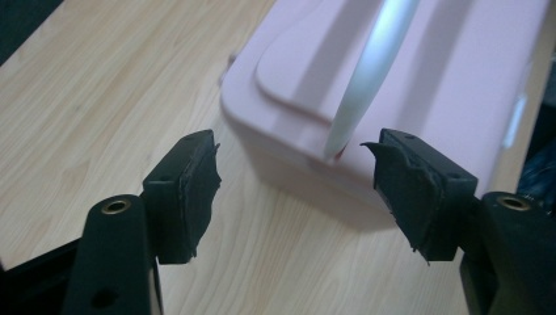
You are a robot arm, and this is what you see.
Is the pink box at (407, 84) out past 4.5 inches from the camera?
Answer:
yep
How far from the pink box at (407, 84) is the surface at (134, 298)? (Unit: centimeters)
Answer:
Around 18.1 centimeters.
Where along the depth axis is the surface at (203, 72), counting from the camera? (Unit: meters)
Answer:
I'd estimate 0.344 meters.
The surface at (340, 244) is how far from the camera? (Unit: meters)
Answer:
About 0.275 meters from the camera.
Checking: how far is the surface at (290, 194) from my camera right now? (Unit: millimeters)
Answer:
Somewhere near 291 millimeters.
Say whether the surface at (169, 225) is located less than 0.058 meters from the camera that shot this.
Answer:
nope
